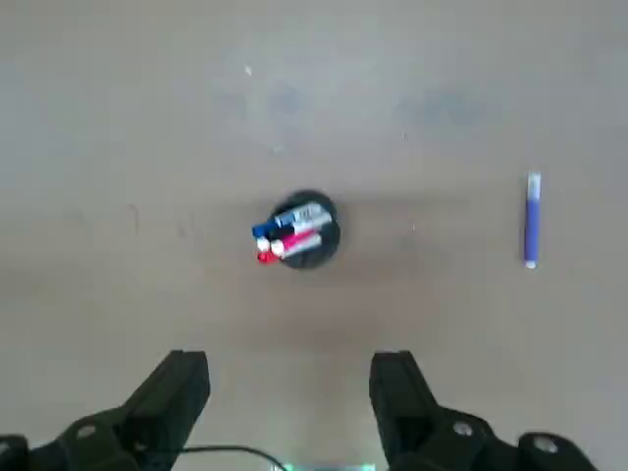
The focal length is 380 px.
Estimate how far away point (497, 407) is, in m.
0.620
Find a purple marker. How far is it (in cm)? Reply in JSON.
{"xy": [532, 220], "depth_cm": 53.3}
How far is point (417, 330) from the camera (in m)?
0.590
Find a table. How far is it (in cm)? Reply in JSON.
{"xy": [119, 127], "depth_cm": 53.1}
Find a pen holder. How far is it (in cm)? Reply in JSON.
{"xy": [306, 234], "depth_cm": 47.9}
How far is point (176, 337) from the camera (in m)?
0.613
